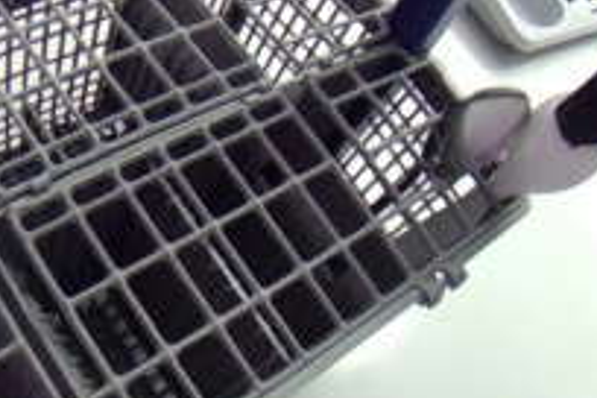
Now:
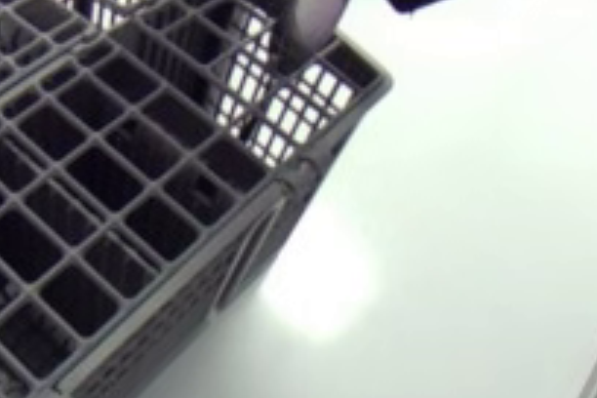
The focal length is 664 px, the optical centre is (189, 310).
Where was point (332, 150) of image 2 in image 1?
[464, 265]
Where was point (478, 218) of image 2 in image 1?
[548, 327]
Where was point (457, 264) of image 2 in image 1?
[519, 369]
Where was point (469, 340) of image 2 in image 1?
out of view
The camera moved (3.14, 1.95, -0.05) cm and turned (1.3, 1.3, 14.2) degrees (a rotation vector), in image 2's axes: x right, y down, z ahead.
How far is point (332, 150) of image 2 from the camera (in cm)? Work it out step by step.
Match in image 1: (464, 265)
Lens distortion: too large to triangulate
Depth ≈ 19.5 cm
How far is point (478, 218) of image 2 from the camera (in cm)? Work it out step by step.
Match in image 1: (548, 327)
Lens distortion: too large to triangulate
Depth ≈ 34.1 cm
